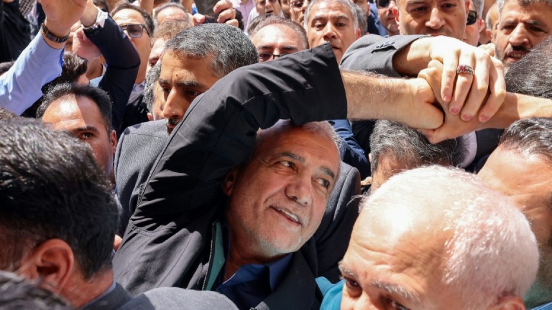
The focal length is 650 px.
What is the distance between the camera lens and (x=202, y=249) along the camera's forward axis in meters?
2.05

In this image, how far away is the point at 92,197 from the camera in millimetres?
1420

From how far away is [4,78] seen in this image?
3.30m

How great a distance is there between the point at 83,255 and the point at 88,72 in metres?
3.81

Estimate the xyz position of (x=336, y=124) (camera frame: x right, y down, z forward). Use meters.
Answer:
(0.30, -0.15, 3.27)

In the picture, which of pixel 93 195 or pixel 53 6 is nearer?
pixel 93 195

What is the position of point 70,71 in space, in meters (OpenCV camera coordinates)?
(-1.24, -0.50, 3.92)

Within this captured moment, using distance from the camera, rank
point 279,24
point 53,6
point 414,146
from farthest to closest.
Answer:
point 279,24, point 53,6, point 414,146

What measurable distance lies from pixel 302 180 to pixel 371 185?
798 millimetres

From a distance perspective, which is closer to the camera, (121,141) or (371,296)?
(371,296)

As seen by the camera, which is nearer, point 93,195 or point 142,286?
point 93,195

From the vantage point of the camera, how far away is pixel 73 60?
13.1 feet

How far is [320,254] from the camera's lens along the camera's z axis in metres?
2.45

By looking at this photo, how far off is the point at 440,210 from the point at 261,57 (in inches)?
103

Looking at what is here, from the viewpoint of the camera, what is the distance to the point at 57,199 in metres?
1.33

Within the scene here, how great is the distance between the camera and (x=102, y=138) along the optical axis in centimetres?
321

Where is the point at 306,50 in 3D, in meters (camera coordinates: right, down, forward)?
(0.10, -0.33, 2.06)

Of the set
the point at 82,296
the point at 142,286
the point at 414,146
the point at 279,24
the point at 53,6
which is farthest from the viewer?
the point at 279,24

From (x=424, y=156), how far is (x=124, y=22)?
3.09 m

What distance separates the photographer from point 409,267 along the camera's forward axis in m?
1.56

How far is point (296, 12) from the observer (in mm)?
6078

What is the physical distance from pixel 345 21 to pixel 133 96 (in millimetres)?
1557

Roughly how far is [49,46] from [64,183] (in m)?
2.07
